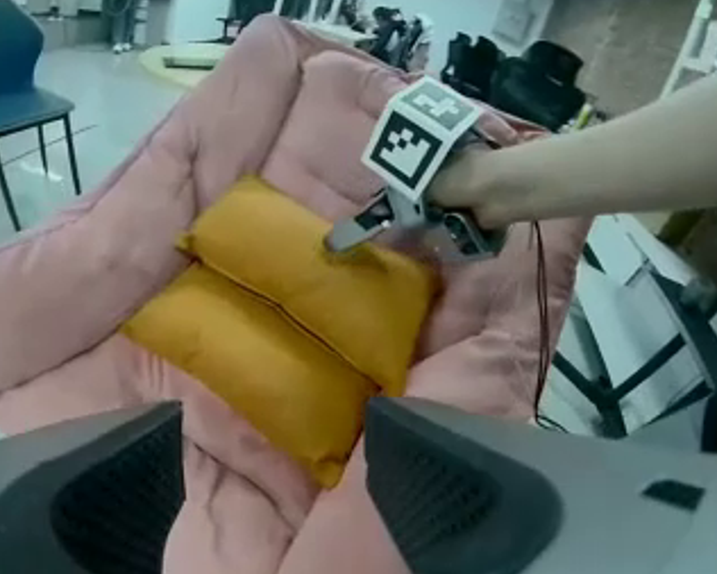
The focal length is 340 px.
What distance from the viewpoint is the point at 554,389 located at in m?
1.41

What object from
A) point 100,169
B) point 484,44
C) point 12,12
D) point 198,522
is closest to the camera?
point 198,522

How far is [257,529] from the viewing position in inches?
14.38

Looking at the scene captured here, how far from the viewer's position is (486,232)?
0.33 meters

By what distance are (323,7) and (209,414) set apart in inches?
165.34

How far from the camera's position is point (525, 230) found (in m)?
0.44

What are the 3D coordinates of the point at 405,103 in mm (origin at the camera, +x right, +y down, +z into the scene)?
(45, -153, 269)

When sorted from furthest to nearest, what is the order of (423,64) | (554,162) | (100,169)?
(423,64)
(100,169)
(554,162)

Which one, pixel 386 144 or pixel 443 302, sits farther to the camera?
pixel 443 302

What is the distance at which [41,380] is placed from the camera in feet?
1.06

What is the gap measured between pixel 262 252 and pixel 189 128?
9.78 inches

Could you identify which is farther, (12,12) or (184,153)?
(12,12)

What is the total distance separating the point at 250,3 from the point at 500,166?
345.6cm

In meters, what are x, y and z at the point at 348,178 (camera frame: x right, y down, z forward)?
(-0.013, -0.181, 0.556)

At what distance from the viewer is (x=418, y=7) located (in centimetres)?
393.9

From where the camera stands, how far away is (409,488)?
8.3cm

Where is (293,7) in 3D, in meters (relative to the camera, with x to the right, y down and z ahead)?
(-0.478, -2.612, 2.549)

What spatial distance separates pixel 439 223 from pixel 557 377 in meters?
1.45

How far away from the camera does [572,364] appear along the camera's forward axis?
5.047 feet

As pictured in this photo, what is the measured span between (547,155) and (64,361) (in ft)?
1.95

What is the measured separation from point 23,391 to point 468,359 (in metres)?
0.57

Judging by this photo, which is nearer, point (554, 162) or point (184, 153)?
point (554, 162)

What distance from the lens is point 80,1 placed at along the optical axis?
2.41 meters
